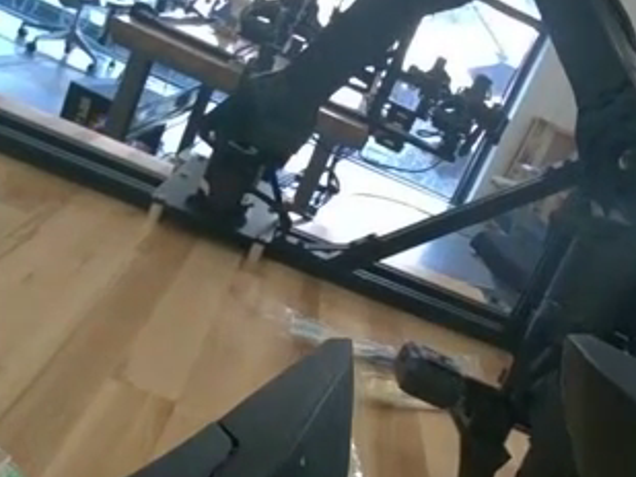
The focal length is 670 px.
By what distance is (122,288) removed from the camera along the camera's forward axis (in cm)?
53.5

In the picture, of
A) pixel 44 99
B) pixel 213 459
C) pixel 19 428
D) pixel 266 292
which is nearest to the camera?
pixel 213 459

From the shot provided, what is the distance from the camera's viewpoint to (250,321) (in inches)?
22.35

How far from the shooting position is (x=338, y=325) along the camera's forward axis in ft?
2.047

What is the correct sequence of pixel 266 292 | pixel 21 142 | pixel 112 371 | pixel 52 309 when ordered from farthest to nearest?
pixel 21 142 > pixel 266 292 > pixel 52 309 > pixel 112 371

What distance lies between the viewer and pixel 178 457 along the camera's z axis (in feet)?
0.224

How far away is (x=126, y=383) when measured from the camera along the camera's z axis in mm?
431

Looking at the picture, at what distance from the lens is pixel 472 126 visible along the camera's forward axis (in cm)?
211.5

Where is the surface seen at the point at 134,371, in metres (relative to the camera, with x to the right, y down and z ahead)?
(-0.115, 0.085, 0.445)

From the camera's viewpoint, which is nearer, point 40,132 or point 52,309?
point 52,309

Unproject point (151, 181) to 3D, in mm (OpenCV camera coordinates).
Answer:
(-174, -60, 739)

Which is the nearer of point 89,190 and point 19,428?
point 19,428

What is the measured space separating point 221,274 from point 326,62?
21.6cm

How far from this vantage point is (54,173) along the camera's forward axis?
2.291ft

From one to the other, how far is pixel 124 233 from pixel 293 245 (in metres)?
0.169

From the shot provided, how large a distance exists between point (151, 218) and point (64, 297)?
20.2 cm

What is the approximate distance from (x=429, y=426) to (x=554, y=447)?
0.582 feet

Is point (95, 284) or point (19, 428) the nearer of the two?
point (19, 428)

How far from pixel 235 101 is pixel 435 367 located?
393 millimetres

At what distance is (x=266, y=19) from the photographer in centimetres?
223.2

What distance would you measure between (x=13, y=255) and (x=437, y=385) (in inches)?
13.08

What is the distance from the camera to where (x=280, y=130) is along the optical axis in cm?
66.2

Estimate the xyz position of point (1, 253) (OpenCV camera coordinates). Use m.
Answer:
(-0.227, 0.011, 0.516)
